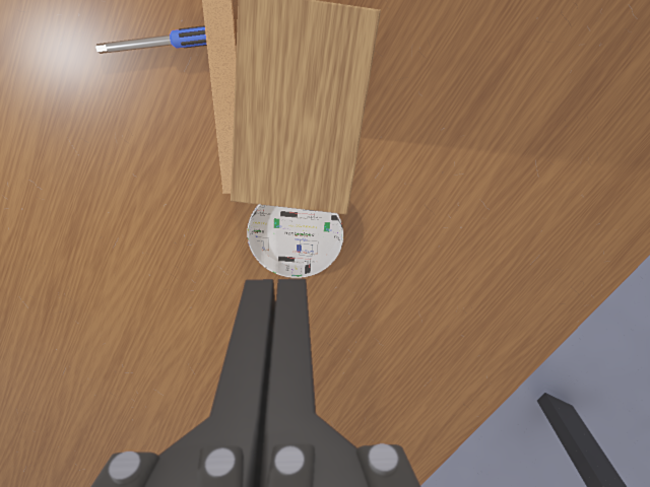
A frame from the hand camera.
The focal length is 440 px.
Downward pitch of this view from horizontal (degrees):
64
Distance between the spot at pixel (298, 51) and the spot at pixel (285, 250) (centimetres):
32.0
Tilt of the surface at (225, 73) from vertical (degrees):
90
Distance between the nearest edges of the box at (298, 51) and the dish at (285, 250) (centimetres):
5.9
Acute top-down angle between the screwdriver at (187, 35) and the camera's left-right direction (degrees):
6
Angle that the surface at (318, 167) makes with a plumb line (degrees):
90
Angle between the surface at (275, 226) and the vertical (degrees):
90
